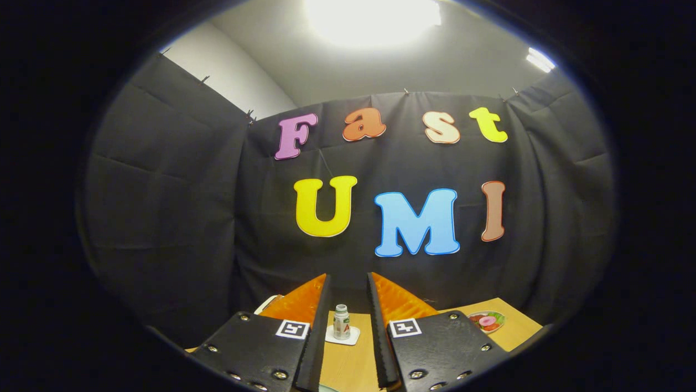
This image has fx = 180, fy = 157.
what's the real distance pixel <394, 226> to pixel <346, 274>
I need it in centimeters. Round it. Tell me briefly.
Approximately 29 centimetres.
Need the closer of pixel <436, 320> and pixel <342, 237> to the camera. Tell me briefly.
Closer: pixel <436, 320>
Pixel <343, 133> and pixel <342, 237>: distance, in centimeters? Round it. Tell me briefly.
Around 51 centimetres, point to point.
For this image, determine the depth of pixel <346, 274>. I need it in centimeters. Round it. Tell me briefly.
Around 66 centimetres.
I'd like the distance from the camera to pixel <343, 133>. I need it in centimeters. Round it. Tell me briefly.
Approximately 77 centimetres.
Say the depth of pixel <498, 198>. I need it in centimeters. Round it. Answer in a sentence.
Pixel <498, 198> sits about 56 centimetres away.
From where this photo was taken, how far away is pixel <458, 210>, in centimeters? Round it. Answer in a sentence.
It's 60 centimetres away.
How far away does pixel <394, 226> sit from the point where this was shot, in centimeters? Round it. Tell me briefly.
Looks like 64 centimetres.
